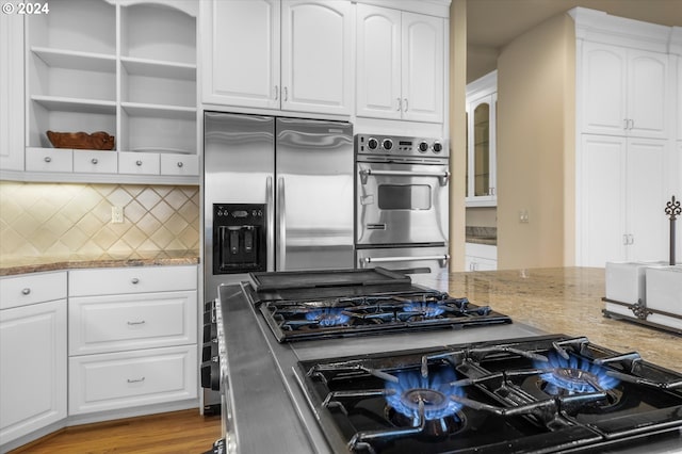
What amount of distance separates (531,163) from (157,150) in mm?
3141

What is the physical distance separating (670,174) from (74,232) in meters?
4.90

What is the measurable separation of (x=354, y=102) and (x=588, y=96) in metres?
2.16

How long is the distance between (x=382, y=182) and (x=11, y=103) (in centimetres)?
217

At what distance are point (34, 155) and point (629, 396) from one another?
2.84m

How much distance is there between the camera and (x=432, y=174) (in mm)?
2844

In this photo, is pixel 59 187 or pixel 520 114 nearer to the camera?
pixel 59 187

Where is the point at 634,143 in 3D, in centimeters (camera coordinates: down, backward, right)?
(-74, -367, 259)

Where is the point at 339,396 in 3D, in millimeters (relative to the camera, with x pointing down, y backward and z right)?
(191, -468, -2)

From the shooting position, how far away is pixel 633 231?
368 cm

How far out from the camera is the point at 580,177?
138 inches

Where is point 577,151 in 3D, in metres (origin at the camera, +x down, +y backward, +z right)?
(-0.63, -3.49, 1.98)

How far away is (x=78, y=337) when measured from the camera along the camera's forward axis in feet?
7.37

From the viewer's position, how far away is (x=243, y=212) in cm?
239

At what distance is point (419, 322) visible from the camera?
2.66 ft

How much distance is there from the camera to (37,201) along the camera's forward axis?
103 inches

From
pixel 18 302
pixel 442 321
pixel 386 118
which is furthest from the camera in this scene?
pixel 386 118

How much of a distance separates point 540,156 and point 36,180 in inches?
148

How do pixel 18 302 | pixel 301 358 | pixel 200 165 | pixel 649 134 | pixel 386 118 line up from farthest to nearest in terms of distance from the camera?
pixel 649 134 → pixel 386 118 → pixel 200 165 → pixel 18 302 → pixel 301 358

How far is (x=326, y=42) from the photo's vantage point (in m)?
2.67

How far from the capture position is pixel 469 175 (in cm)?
497

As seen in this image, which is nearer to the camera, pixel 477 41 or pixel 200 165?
pixel 200 165
